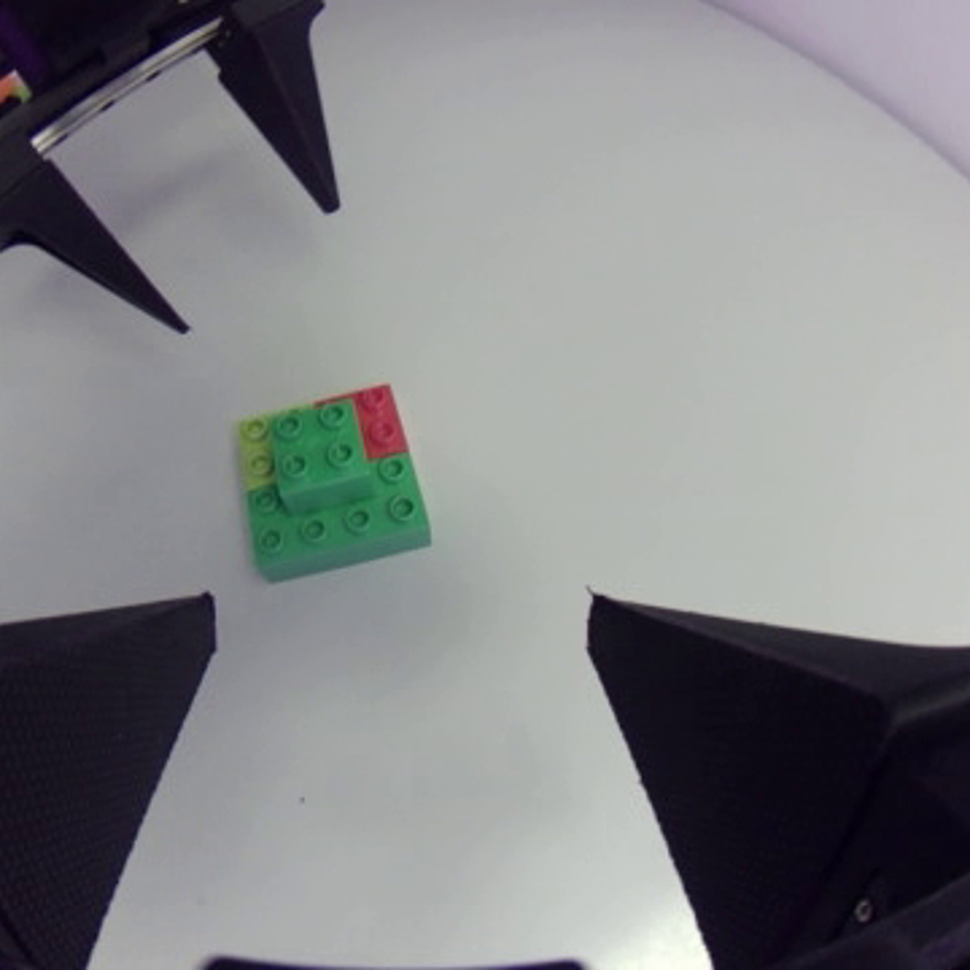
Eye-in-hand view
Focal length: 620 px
Estimate the camera's range to the small green brick @ (321, 472). Measure in millimeters. Return JSON. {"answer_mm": 206}
I need the width of the small green brick @ (321, 472). Measure in millimeters. Return JSON. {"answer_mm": 32}
